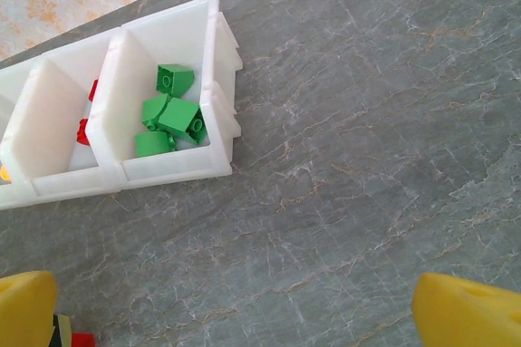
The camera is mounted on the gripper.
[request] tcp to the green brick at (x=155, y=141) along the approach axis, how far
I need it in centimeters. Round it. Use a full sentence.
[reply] To be level with the green brick at (x=155, y=141), the gripper must still advance 26 cm.
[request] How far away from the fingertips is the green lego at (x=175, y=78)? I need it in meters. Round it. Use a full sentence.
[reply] The separation between the fingertips and the green lego at (x=175, y=78) measures 0.34 m.
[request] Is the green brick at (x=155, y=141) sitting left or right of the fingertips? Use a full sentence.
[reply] The green brick at (x=155, y=141) is positioned to the gripper's left.
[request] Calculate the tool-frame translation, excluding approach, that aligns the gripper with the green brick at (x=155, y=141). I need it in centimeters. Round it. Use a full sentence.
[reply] The in-plane displacement from the gripper axis to the green brick at (x=155, y=141) amounts to 8 cm left and 7 cm down.
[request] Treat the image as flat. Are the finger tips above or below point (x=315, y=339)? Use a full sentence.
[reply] In the image, the finger tips are above point (x=315, y=339).
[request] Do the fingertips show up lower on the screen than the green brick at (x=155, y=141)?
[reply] Yes.
